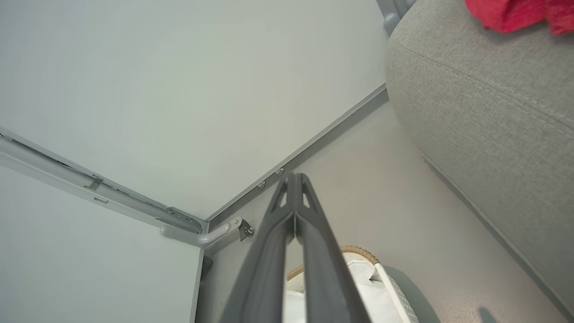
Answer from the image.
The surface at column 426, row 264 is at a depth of 41.2 cm.
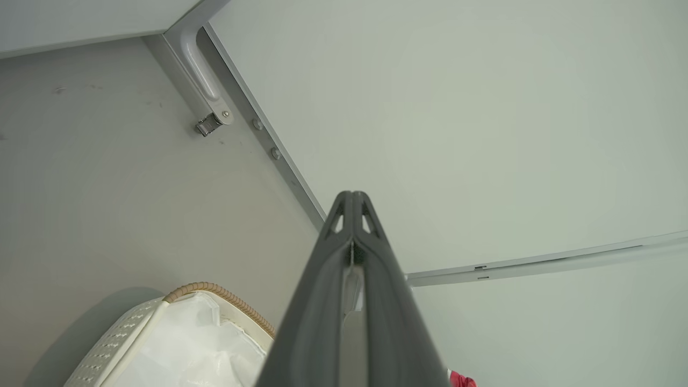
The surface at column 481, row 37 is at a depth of 48.4 cm.
